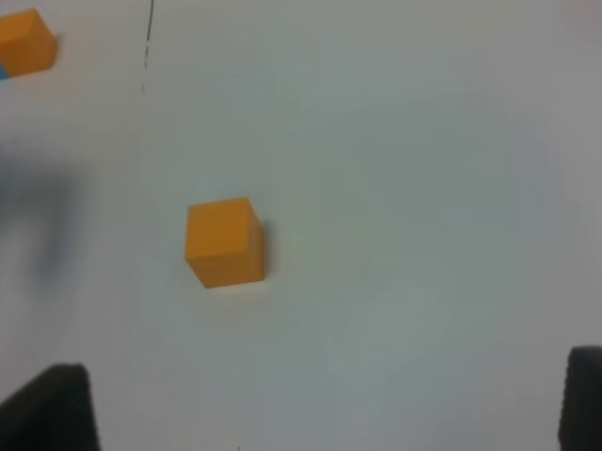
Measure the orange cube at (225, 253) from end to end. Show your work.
Physical size ≈ 4.8 cm
Opposite edges: (218, 202), (230, 285)
Apparent size = √((230 − 218)² + (285 − 202)²) = 84 px
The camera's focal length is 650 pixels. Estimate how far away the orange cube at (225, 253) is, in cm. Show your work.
Depth = focal length × physical size ÷ apparent size = 650 × 4.8 ÷ 84 = 37.1 cm
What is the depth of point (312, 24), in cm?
50.1
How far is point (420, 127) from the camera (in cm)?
41.9
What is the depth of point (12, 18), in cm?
51.1
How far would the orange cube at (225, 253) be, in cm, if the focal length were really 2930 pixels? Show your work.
Depth = focal length × physical size ÷ apparent size = 2930 × 4.8 ÷ 84 = 167.4 cm
